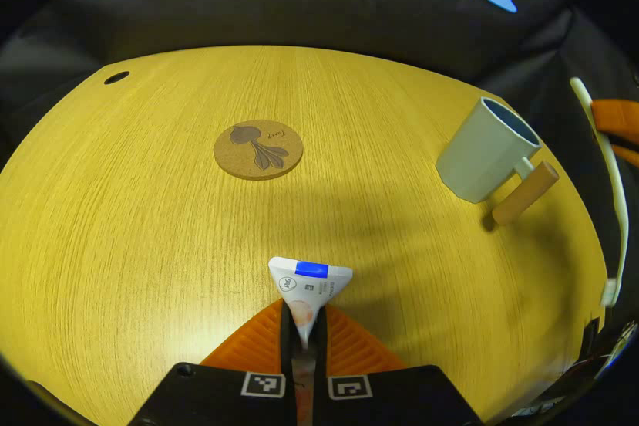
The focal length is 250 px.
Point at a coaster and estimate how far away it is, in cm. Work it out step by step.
Location: (258, 148)
Opposite edges: (213, 149), (303, 149)
Apparent span = 303 - 213 = 90 px
Actual span ≈ 8.4 cm
Depth = focal length * actual span / apparent span = 250 * 8.4 / 90 = 23.3 cm
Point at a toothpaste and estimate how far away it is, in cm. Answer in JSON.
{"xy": [310, 283], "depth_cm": 13.1}
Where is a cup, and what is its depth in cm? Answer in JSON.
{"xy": [495, 144], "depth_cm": 15.3}
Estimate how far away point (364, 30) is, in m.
0.377
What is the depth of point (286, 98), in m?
0.277
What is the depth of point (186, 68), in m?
0.317
